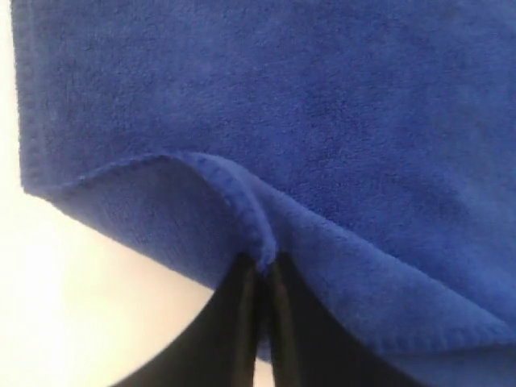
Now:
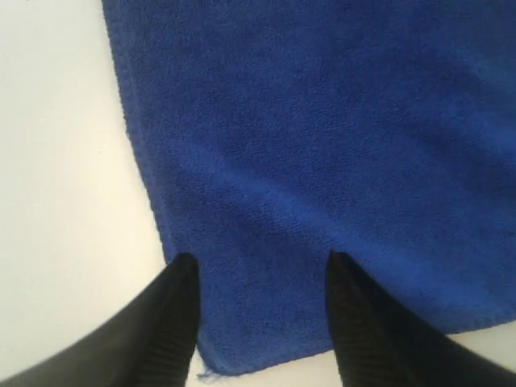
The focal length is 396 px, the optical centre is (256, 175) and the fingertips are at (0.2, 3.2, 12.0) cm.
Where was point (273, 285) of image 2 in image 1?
out of view
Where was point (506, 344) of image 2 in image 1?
out of view
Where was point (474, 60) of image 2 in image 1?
[461, 185]
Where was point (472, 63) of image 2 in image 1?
[459, 188]
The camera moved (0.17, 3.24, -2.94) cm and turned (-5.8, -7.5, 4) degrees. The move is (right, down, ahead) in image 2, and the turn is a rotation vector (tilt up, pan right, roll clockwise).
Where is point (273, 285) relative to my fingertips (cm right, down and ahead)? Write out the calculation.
In image 1: out of view, so can't triangulate
Depth ~ 17.2 cm
Right of the camera = (x - centre x) * depth / focal length = (273 - 256) * 17.2 / 396 = 0.7 cm
Down from the camera = (y - centre y) * depth / focal length = (285 - 175) * 17.2 / 396 = 4.8 cm
From the fingertips = (right, down, depth) - fingertips = (0.7, 4.8, 17.2) - (0.2, 3.2, 12.0) = (0.5, 1.6, 5.2) cm
Is that point where the fingertips would close? no
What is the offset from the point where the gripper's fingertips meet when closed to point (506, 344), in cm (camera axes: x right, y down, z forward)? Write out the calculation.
In image 1: out of view, so can't triangulate
Depth ~ 18.0 cm
Right of the camera = (x - centre x) * depth / focal length = (506 - 256) * 18.0 / 396 = 11.4 cm
Down from the camera = (y - centre y) * depth / focal length = (344 - 175) * 18.0 / 396 = 7.7 cm
From the fingertips = (right, down, depth) - fingertips = (11.4, 7.7, 18.0) - (0.2, 3.2, 12.0) = (11.2, 4.5, 6.0) cm
Is that point where the fingertips would close? no
